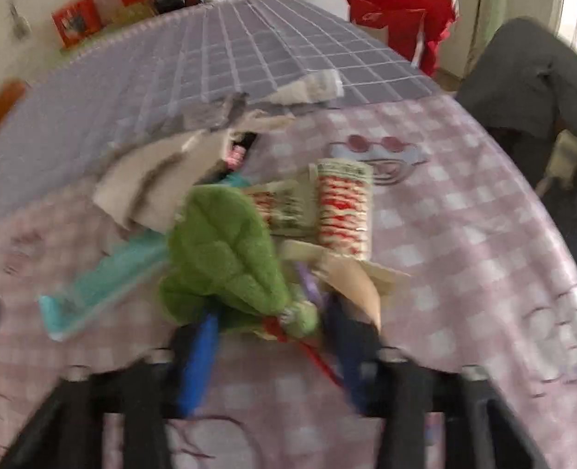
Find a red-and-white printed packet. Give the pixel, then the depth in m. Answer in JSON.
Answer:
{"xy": [343, 208], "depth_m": 0.146}

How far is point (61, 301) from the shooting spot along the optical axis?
131mm

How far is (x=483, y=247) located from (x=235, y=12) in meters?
0.599

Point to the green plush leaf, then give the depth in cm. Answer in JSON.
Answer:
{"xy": [223, 244], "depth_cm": 10.8}

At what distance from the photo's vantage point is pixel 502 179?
15.9cm

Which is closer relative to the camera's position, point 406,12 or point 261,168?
point 261,168

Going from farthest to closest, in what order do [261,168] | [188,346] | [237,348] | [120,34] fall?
[120,34]
[261,168]
[237,348]
[188,346]

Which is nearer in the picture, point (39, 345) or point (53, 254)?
point (39, 345)

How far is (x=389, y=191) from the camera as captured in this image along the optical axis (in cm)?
16.2

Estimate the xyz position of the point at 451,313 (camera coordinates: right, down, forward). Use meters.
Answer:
(0.080, 0.039, 0.120)

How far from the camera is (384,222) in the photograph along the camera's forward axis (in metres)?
0.151

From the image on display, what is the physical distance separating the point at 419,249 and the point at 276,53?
0.278m

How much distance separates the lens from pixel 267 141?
196 millimetres

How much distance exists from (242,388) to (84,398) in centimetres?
7.2

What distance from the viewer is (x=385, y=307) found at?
0.126 meters

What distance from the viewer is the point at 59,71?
49.4 centimetres

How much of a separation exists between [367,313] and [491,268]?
0.085m

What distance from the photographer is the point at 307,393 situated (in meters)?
0.109

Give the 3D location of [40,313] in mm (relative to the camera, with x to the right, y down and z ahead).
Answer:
(-169, 56, 134)
